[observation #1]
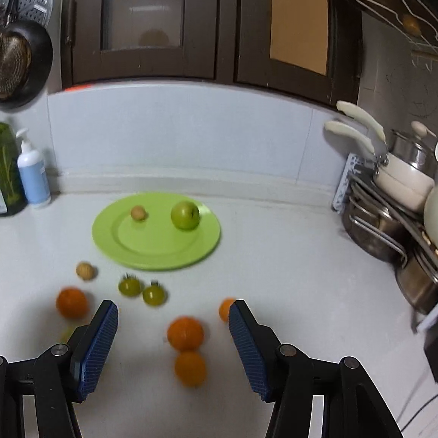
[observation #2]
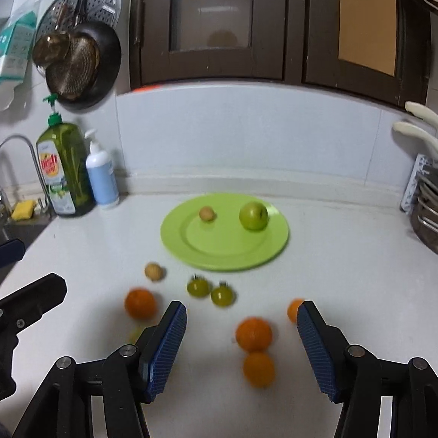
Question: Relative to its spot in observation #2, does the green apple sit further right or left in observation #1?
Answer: left

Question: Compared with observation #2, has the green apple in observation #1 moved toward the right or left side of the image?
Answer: left

